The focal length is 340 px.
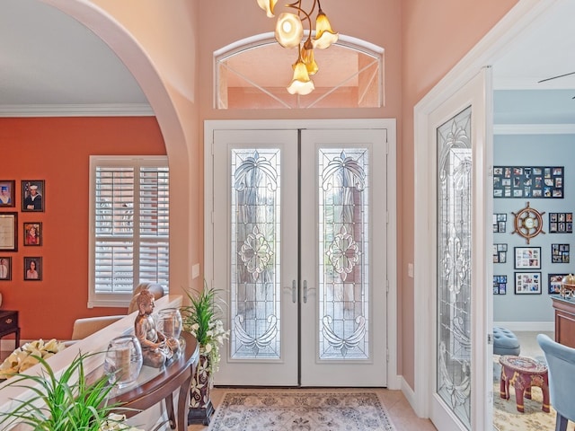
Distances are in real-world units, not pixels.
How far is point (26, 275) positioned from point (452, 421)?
4.84 metres

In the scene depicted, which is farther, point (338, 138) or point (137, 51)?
point (338, 138)

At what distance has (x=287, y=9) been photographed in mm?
3148

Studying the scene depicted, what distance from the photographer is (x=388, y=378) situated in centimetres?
318

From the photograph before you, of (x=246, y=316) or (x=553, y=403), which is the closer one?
(x=553, y=403)

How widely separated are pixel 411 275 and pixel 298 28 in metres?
2.13

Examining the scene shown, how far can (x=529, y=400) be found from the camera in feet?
10.1

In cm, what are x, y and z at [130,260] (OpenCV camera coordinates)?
(-190, 55, 416)

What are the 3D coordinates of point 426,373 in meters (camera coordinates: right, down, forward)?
(1.10, 1.25, 2.72)

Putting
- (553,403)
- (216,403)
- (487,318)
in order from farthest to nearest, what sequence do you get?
(216,403) → (553,403) → (487,318)

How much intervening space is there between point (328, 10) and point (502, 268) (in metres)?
4.46

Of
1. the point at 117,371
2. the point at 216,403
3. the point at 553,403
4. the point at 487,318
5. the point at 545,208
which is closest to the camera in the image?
the point at 117,371

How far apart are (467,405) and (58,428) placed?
7.23 ft

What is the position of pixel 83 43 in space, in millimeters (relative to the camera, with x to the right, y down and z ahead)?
(-1661, -1398, 2785)

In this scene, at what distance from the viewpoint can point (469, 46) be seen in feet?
6.32

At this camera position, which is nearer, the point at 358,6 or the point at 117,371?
the point at 117,371

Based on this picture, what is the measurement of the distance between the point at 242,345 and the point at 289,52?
9.41 ft

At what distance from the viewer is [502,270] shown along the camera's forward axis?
5.22m

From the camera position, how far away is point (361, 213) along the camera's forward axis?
322 centimetres

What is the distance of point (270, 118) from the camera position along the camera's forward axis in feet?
10.6

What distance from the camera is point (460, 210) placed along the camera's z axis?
224 centimetres

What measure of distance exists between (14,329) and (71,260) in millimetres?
923

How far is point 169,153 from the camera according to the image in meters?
2.96
